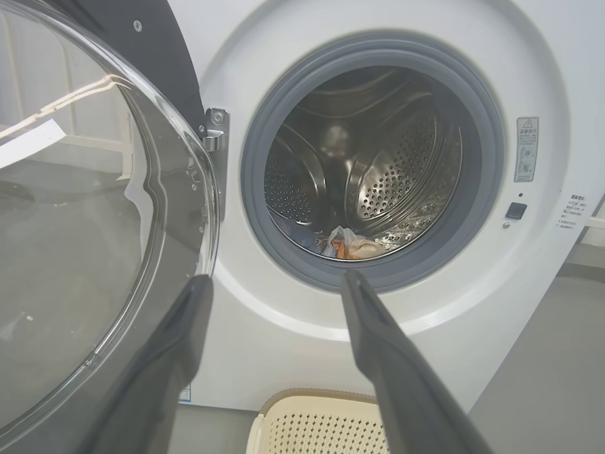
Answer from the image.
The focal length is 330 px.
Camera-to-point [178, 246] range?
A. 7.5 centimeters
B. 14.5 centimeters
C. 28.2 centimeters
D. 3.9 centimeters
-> C
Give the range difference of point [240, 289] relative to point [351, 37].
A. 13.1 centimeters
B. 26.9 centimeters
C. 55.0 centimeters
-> A
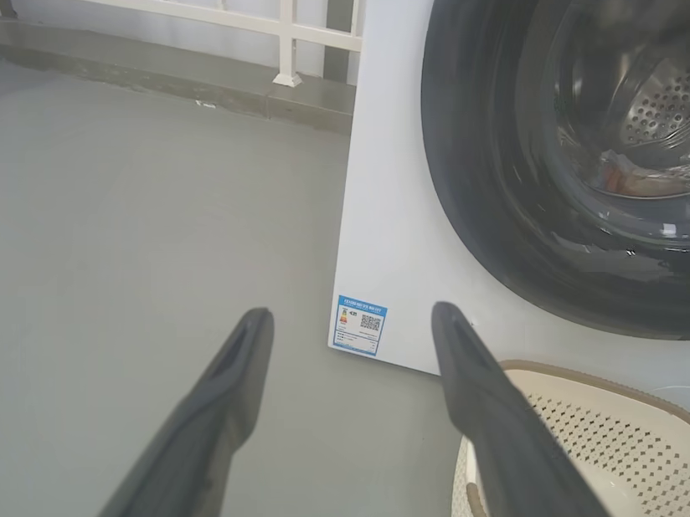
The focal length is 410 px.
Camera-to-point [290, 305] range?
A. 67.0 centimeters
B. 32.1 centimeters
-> A
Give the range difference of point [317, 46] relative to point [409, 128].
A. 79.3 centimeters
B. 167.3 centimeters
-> A
